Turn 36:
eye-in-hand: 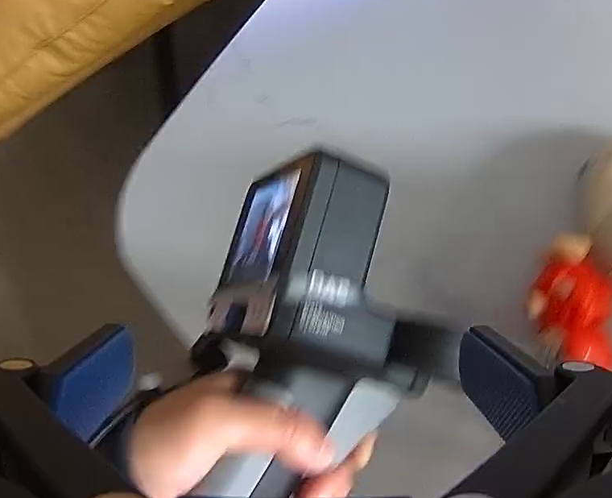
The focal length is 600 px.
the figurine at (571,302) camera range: 304 millimeters
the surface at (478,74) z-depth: 399 millimeters
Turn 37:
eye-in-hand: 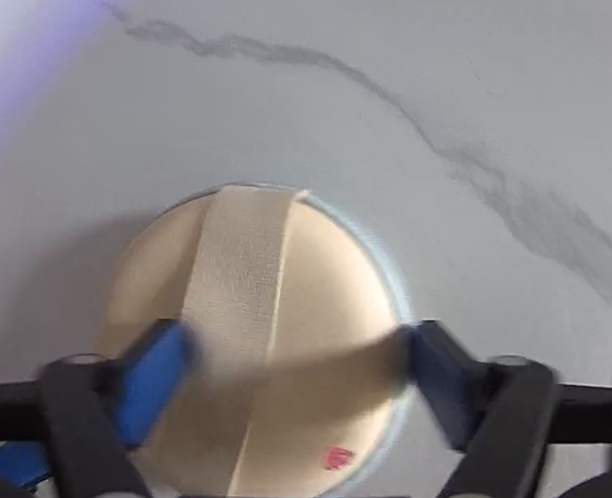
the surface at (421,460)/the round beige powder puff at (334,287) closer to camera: the round beige powder puff at (334,287)
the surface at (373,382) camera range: 138 millimeters
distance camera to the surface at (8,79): 255 millimeters
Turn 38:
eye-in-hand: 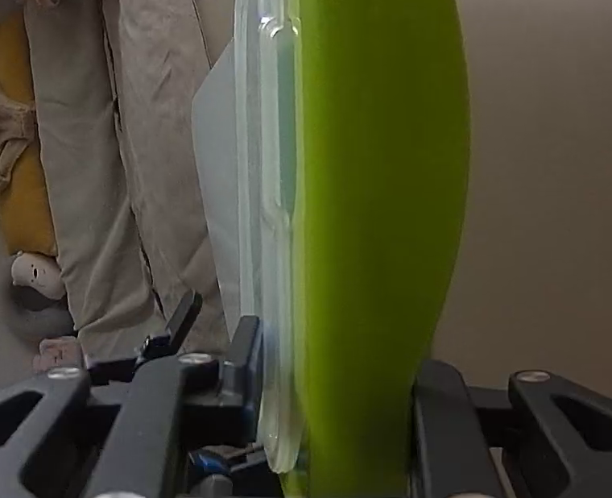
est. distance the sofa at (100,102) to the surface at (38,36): 289 millimeters
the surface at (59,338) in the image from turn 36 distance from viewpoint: 1106 millimeters
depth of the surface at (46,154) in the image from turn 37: 242 millimeters
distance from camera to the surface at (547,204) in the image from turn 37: 179 millimeters
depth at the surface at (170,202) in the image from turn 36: 497 millimeters
